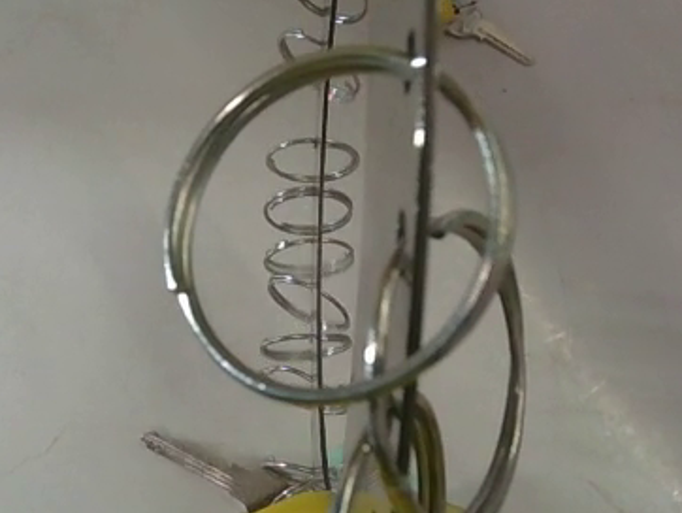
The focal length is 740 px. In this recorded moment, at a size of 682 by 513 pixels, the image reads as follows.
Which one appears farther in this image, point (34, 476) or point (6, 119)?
point (6, 119)

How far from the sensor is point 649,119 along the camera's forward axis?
26.6 centimetres

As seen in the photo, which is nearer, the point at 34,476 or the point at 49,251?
the point at 34,476

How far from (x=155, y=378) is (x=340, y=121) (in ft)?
0.33

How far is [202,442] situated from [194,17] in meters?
0.14

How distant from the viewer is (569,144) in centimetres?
25.7

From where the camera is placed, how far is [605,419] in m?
0.22

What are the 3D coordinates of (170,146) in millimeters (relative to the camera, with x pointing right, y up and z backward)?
(-53, 35, -234)

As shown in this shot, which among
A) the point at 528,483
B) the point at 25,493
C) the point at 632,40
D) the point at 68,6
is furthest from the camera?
the point at 632,40

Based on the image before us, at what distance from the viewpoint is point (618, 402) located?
226mm

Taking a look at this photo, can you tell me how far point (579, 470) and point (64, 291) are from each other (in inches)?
6.27

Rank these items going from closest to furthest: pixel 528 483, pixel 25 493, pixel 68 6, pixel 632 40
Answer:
pixel 25 493
pixel 528 483
pixel 68 6
pixel 632 40

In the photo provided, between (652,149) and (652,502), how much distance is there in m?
0.12

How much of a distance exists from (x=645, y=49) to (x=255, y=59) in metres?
0.15

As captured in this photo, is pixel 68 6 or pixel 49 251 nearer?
pixel 49 251

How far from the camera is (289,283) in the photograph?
0.734 ft

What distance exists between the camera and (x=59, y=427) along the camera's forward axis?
0.20 meters

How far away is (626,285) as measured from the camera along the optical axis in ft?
0.79

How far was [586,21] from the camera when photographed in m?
0.28

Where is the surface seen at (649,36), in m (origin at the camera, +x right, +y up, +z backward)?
(0.117, 0.083, -0.279)

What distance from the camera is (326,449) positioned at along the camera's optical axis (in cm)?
20.8

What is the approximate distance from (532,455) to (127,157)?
15.2 cm

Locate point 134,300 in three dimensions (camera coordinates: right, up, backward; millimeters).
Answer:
(-60, -13, -215)
